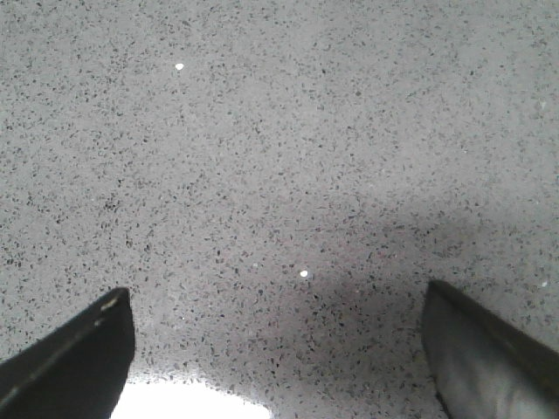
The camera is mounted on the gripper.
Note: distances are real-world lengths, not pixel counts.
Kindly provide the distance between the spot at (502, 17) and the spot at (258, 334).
258 millimetres
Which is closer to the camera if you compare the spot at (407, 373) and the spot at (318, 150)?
the spot at (407, 373)
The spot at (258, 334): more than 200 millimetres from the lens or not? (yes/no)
yes
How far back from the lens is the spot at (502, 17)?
289 millimetres
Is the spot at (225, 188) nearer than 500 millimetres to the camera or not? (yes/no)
yes
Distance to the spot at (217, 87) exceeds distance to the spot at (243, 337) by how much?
44 millimetres
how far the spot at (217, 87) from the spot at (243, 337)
156 millimetres
